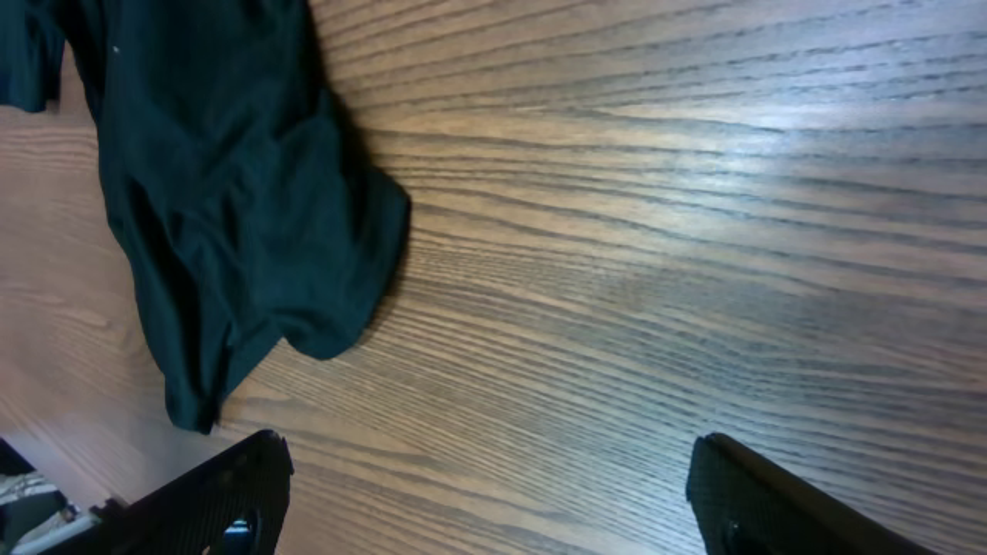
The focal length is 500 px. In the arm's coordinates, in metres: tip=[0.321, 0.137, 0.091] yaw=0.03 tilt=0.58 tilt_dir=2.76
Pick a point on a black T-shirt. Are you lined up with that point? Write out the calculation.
Black T-shirt: at (258, 215)
Going straight down, the gripper lands at: (635, 323)
Offset right in the image ≈ -0.192 m
Offset up in the image ≈ 0.031 m
Image right, in the arm's axes = (cos(yaw), sin(yaw)) = (cos(0.03), sin(0.03)) = (1.000, 0.030)
Image up, in the arm's axes = (-sin(yaw), cos(yaw)) = (-0.030, 1.000)
Move = offset right × image right + offset up × image up = -0.192 × (1.000, 0.030) + 0.031 × (-0.030, 1.000) = (-0.193, 0.025) m
Target = tip + move = (0.321, 0.137) + (-0.193, 0.025) = (0.128, 0.162) m
Distance to move = √((-0.193)² + 0.025²) = 0.195 m
Lined up (within 0.02 m)? 0.195 ≥ 0.02, so no
